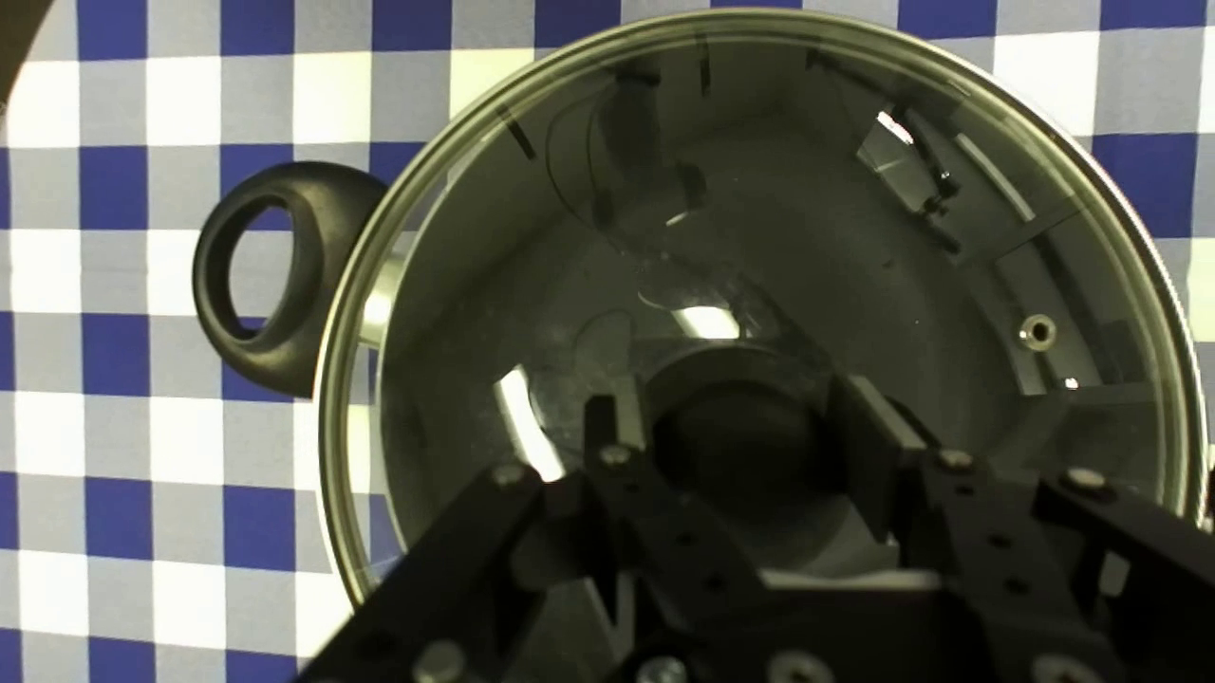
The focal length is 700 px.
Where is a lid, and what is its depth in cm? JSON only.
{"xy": [748, 195], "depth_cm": 21.2}
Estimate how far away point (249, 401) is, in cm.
36.6
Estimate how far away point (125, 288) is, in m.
0.374
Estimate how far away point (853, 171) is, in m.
0.207
